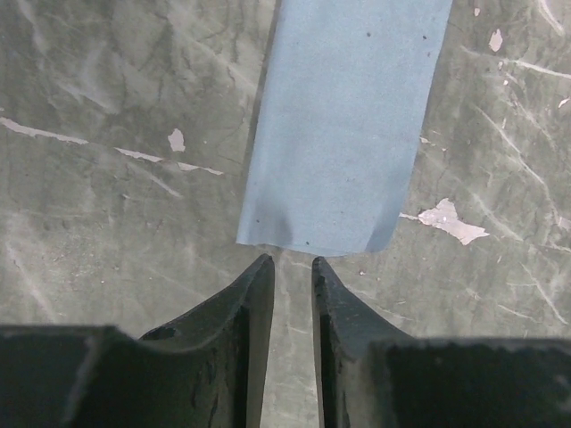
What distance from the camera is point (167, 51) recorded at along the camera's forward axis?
14.8 cm

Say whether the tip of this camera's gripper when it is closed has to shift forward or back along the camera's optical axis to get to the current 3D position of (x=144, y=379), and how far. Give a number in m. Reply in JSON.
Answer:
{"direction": "back", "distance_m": 0.106}

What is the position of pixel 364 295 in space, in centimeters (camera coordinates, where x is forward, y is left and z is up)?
(18.7, -3.9, -4.0)

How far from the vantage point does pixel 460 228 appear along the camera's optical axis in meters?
0.184

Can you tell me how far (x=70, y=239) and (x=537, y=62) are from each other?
0.711 feet

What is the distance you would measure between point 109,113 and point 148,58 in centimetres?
2.6

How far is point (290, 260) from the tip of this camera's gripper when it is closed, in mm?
28

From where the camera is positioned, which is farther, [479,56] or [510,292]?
[510,292]

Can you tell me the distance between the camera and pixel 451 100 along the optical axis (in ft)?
0.544

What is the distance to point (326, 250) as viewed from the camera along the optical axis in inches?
7.00

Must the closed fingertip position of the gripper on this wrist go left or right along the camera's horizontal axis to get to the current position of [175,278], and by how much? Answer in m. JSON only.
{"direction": "left", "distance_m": 0.051}

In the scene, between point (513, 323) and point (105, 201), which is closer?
point (105, 201)

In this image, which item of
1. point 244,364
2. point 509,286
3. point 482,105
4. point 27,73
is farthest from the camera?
point 509,286

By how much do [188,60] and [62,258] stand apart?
96mm

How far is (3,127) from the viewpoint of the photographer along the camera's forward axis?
0.149 metres

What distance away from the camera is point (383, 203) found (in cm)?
17.5

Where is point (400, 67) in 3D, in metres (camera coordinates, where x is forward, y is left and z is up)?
(0.159, -0.048, 0.062)

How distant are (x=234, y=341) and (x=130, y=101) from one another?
11.2 centimetres

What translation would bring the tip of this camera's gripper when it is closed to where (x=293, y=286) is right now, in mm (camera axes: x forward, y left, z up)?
(32, -1, -16)

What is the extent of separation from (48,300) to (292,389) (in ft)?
0.394

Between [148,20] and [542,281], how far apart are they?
225 millimetres

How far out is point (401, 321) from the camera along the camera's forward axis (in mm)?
194

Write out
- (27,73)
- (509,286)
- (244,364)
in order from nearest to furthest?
(244,364)
(27,73)
(509,286)

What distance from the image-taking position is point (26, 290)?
0.166 m

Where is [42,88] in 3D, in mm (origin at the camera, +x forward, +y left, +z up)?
(146, 89, 46)

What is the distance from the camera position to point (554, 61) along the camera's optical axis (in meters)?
0.167
